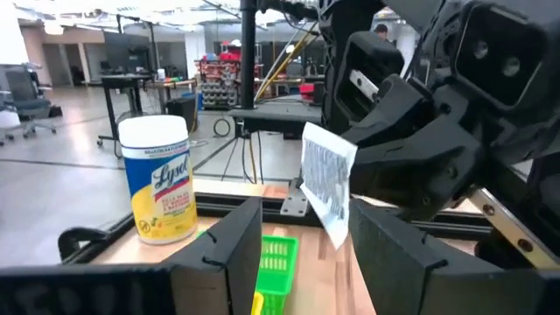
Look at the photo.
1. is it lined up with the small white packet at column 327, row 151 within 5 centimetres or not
yes
